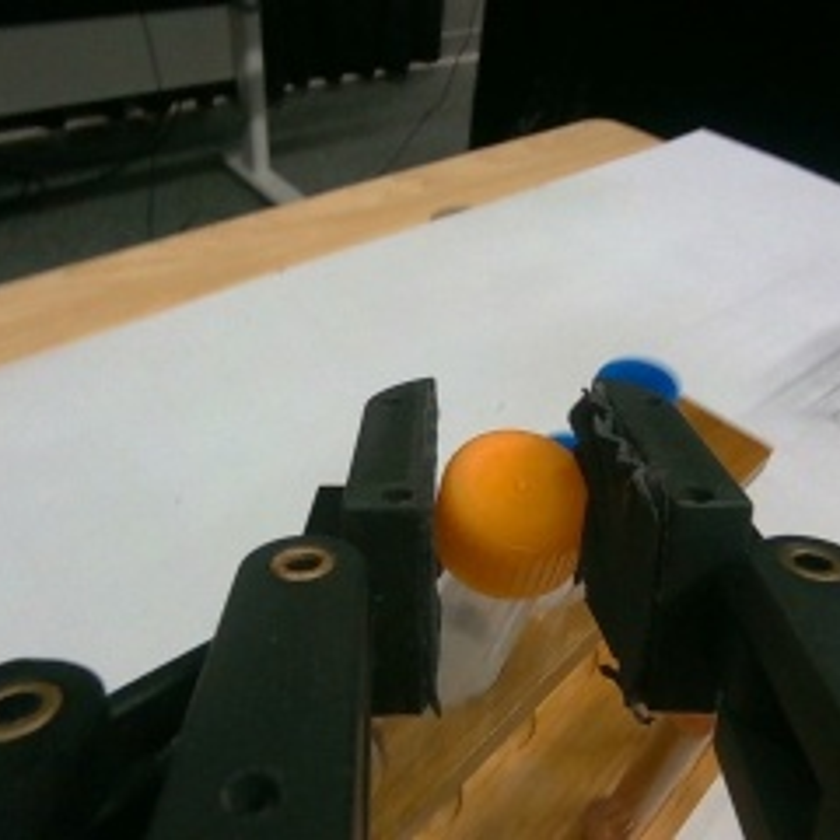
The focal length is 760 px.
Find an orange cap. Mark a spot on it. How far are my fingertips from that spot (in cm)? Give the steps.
Where the fingertips would meet: at (505, 471), depth ≈ 11.4 cm
Orange cap: at (509, 498), depth ≈ 8.4 cm
Ahead = object depth − fingertip depth = 8.4 − 11.4 = -3.0 cm
Right of the fingertips ≈ -0.2 cm
Down from the fingertips ≈ 0.1 cm
Total distance = √(ahead² + right² + down²) = √((-3.0)² + (-0.2)² + 0.1²) = 3.0 cm
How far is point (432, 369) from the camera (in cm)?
34.7
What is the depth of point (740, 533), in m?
0.073
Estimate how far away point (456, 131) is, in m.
2.188
